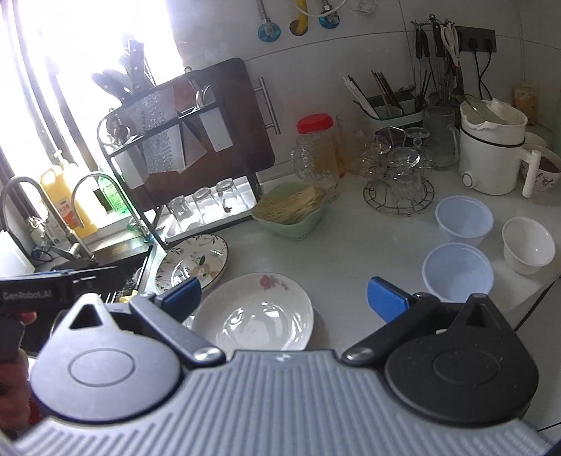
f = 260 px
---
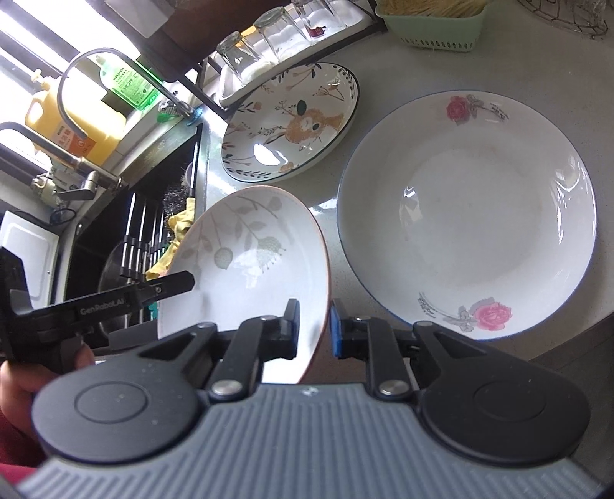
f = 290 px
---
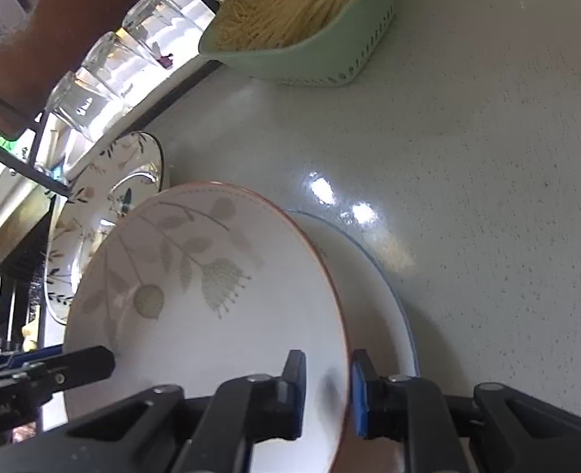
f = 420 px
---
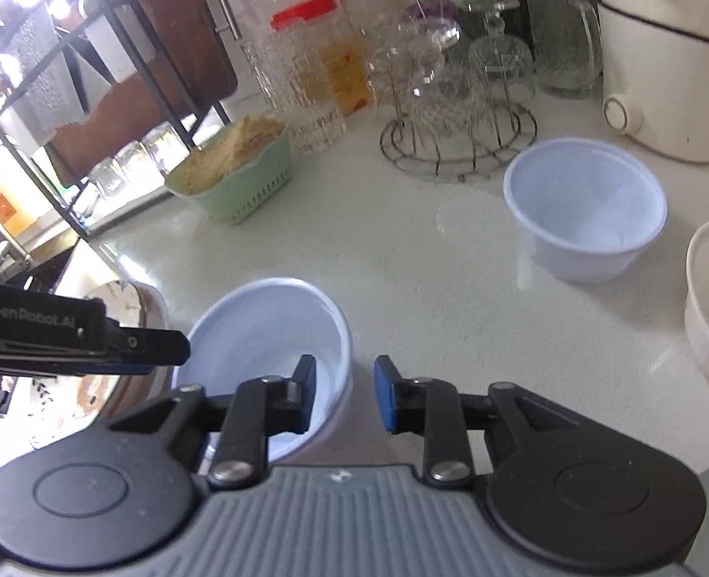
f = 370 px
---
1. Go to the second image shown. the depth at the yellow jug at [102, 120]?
Roughly 54.0 cm
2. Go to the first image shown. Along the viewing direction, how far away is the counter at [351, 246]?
Roughly 48.3 cm
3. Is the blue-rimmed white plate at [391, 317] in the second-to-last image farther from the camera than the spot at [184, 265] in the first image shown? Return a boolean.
False
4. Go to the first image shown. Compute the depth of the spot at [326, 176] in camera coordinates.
Roughly 56.6 cm
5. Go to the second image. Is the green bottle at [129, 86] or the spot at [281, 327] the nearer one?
The spot at [281, 327]
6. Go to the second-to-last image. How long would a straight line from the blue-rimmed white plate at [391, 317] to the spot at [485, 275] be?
Roughly 6.1 cm
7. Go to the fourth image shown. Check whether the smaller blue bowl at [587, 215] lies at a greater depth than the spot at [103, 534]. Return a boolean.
True
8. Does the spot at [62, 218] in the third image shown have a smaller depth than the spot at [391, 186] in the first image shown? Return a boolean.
True
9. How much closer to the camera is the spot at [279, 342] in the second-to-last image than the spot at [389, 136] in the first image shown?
33.2 cm
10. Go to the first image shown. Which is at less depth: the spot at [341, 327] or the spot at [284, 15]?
The spot at [341, 327]
